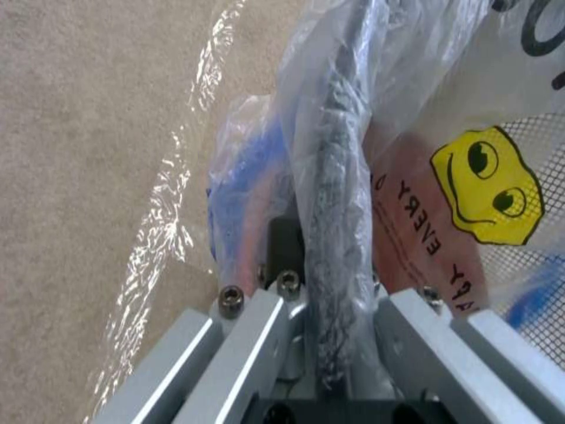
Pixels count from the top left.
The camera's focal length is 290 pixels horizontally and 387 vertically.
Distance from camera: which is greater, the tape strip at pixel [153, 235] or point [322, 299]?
tape strip at pixel [153, 235]
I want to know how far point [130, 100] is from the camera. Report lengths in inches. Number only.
15.6
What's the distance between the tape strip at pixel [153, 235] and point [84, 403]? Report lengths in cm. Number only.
15.5
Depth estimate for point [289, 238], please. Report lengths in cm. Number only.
11.9
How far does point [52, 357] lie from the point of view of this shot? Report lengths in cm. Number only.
31.8
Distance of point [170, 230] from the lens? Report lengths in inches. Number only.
15.0
